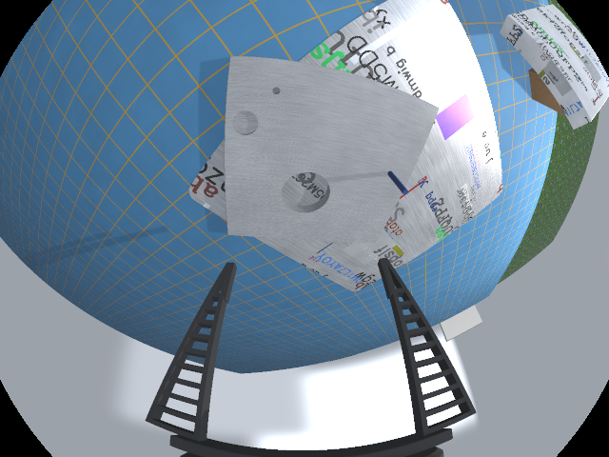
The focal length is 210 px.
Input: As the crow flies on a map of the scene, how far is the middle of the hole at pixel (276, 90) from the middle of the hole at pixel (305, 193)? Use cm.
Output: 8.7
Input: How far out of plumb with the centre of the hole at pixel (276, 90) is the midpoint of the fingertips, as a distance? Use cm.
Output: 9.4
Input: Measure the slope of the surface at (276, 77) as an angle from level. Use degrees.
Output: 0
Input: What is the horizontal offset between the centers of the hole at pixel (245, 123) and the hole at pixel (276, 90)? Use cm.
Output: 3.1
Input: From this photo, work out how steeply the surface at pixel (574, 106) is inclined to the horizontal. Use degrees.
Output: 90
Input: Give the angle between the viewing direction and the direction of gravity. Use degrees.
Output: 44
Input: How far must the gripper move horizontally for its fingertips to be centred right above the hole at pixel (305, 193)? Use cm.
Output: 1.1
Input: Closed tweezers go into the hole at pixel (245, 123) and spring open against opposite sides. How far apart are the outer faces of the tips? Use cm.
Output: 1.8
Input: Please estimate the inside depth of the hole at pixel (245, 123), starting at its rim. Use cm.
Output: 0.4
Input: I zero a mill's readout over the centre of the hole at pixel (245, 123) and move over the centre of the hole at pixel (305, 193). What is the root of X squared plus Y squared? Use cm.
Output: 7.6
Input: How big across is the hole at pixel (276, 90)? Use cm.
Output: 0.5
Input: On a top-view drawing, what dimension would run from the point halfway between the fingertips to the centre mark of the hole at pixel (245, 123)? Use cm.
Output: 8.1
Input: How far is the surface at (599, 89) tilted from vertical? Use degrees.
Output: 43
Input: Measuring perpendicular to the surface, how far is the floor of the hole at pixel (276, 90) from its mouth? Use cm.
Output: 0.9
